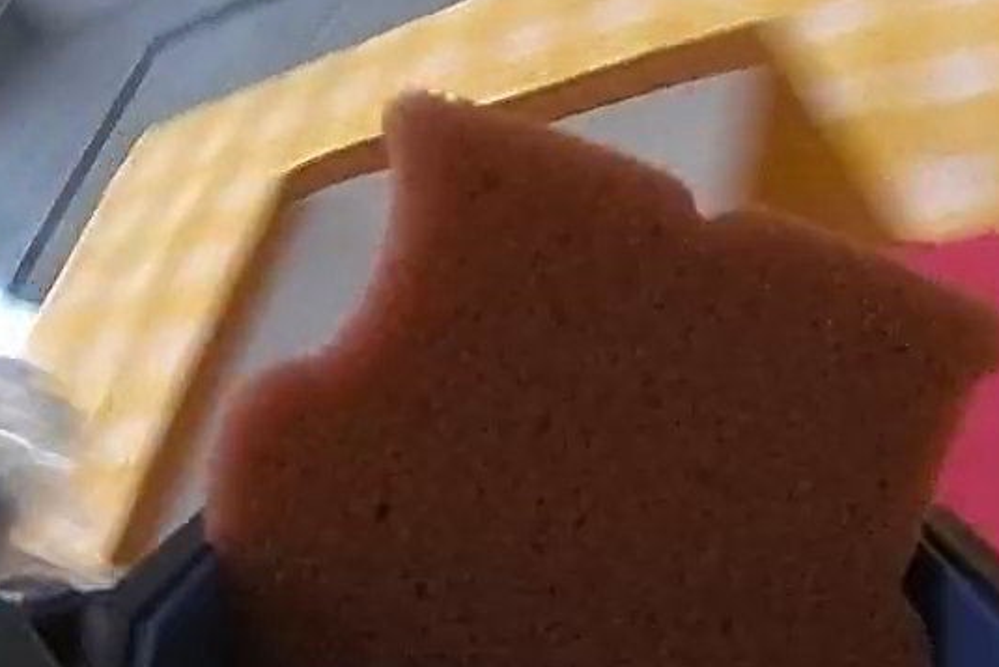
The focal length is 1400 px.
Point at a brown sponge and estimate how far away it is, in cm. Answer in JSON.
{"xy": [561, 544], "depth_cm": 11.5}
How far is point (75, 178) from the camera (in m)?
2.240
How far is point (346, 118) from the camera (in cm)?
83.7
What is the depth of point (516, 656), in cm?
11.4
